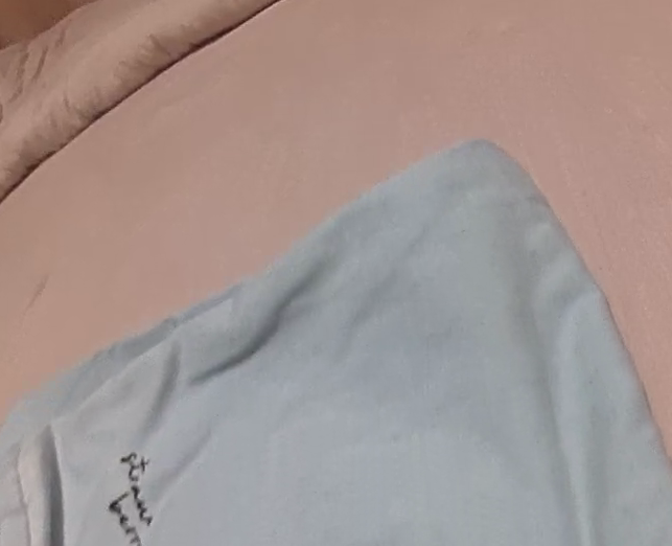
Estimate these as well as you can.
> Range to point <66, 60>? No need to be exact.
96 cm
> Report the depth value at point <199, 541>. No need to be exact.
17 cm
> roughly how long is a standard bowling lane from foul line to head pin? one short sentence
It's about 60 feet, or 18.3 metres.
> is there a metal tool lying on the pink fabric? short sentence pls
No, there's no metal tool on the pink fabric.
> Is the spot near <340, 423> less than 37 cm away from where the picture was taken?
Yes
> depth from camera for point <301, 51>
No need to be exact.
47 cm
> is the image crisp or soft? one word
Soft
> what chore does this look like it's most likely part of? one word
Laundry
